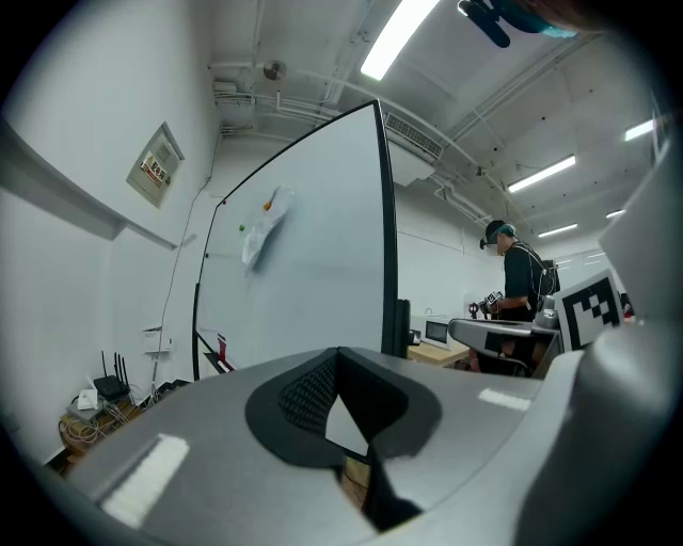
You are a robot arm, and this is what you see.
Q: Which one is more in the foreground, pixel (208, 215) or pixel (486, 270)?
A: pixel (208, 215)
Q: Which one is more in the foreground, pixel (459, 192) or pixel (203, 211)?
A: pixel (203, 211)
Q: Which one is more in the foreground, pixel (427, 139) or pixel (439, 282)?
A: pixel (427, 139)
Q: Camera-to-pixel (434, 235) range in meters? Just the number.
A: 2.64
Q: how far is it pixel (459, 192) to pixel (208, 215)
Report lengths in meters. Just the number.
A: 3.81
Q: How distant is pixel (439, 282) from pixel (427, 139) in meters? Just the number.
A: 2.24
